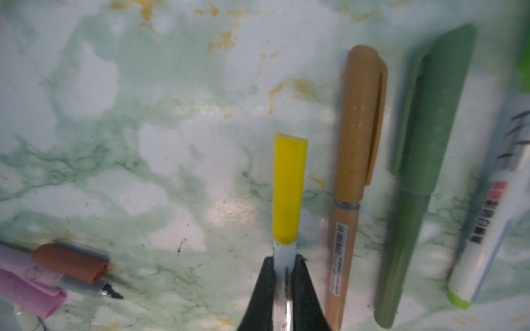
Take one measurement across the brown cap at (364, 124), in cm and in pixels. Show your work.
True size ~ 1.6 cm
Endpoints: (340, 122), (381, 126)
Size in pixels = sqrt((381 - 340)**2 + (126 - 122)**2) = 41 px
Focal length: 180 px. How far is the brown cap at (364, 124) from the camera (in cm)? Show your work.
Depth = focal length * true size / size in pixels = 180 * 1.6 / 41 = 7.0 cm
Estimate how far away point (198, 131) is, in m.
0.091
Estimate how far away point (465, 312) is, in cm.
10.7
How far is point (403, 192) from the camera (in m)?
0.083
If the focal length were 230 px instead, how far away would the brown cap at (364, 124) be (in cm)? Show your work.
Depth = focal length * true size / size in pixels = 230 * 1.6 / 41 = 9.0 cm
